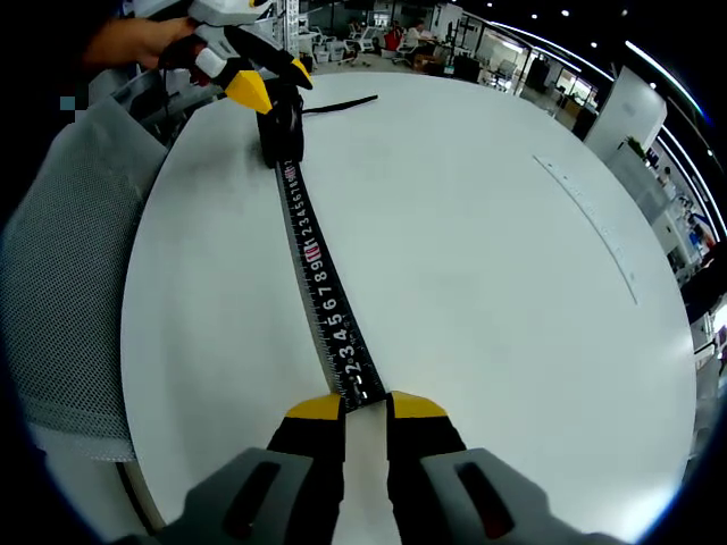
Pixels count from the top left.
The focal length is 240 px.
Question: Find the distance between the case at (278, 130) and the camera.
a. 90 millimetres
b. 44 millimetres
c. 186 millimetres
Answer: c

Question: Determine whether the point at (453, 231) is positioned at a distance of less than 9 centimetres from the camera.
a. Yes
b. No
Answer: b

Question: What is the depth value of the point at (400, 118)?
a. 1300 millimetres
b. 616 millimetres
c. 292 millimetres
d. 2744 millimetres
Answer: c

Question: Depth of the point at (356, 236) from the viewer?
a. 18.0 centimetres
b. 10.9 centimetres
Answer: a

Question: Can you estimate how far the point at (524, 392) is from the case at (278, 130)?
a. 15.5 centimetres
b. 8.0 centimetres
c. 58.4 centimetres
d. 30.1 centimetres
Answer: d

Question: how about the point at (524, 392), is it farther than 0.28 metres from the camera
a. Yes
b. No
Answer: b

